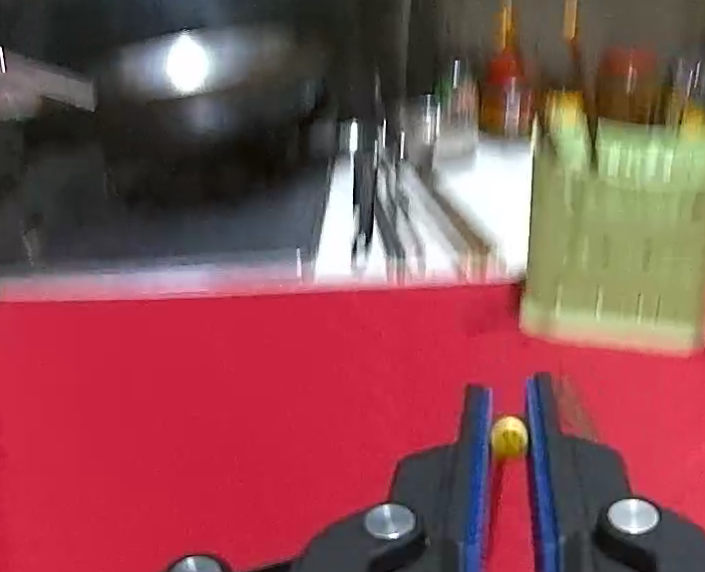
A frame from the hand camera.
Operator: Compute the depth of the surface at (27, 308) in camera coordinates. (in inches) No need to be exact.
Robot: It's roughly 19 in from the lens.
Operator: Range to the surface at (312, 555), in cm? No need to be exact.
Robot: 8 cm from the camera.
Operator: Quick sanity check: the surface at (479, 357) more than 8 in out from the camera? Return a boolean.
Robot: true
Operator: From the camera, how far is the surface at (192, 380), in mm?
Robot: About 401 mm.
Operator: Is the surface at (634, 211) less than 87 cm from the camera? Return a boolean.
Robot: true
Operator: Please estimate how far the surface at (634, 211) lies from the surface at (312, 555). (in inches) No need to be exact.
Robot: Roughly 14 in in a straight line.
